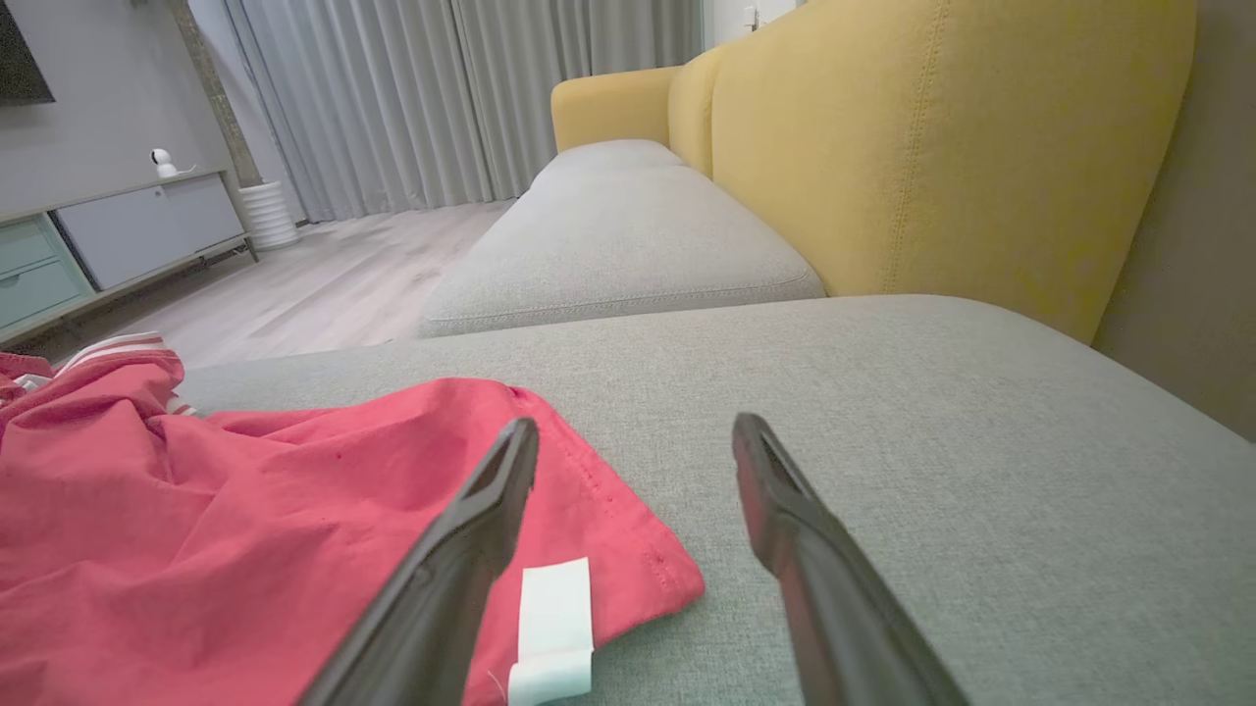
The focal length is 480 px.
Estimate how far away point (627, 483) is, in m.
0.24
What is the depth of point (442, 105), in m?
3.28
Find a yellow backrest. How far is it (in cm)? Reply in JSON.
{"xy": [941, 147], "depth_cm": 47.1}
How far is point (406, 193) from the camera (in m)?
3.56
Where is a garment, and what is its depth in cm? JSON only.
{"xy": [245, 510], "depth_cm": 19.4}
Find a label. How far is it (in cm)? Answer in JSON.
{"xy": [553, 608], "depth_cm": 16.6}
